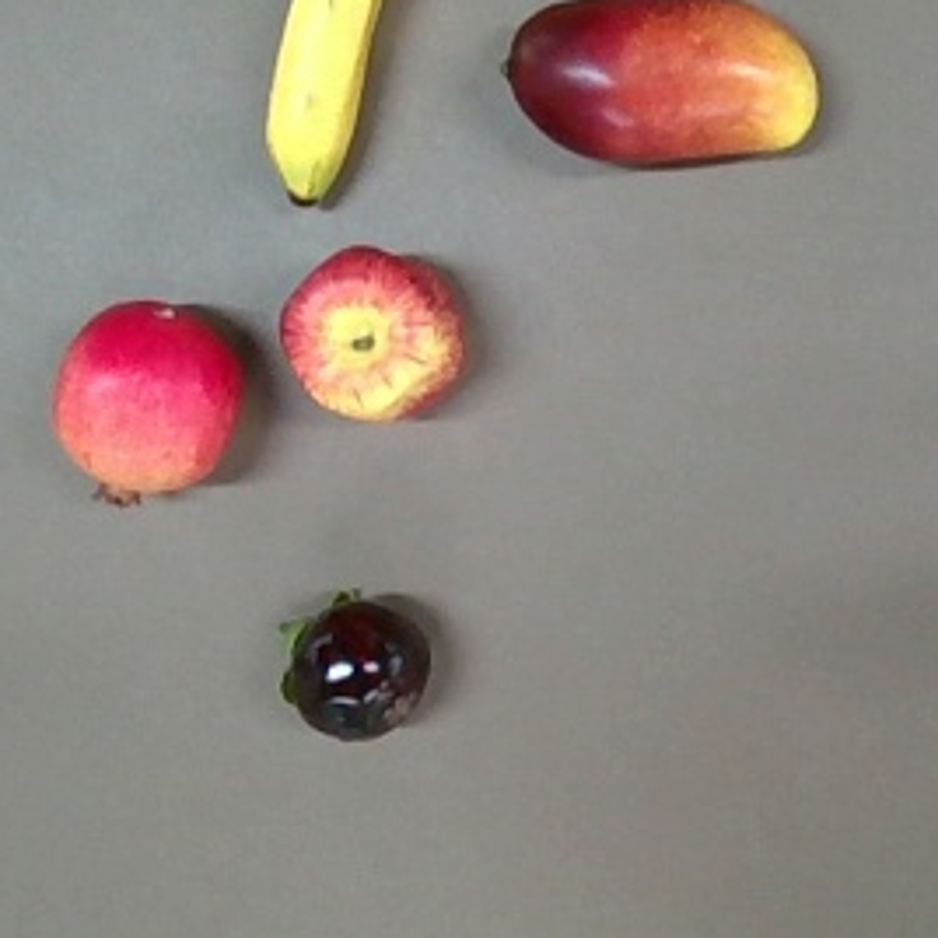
Input: Would a ruler show the apple @ (369, 327) as wider than 31 millimetres?
Output: yes
Input: Looking at the picture, what's the actual width of the dark round fruit @ (362, 659)? A rough figure will do.
Output: approximately 59 millimetres
Input: So how far is the plain red fruit @ (152, 372) from the apple @ (369, 327)? A rough figure will do.
Output: approximately 90 millimetres
